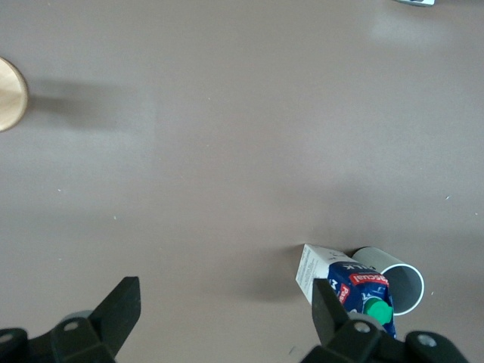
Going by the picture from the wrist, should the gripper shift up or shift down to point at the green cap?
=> Down
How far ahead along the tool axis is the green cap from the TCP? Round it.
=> 0.17 meters
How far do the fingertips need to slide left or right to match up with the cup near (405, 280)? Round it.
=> 0.28 meters right
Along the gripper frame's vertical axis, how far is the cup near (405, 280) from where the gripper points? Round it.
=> 0.12 meters down
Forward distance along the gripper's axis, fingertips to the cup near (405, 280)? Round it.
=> 0.31 meters
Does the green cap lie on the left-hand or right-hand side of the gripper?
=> Right
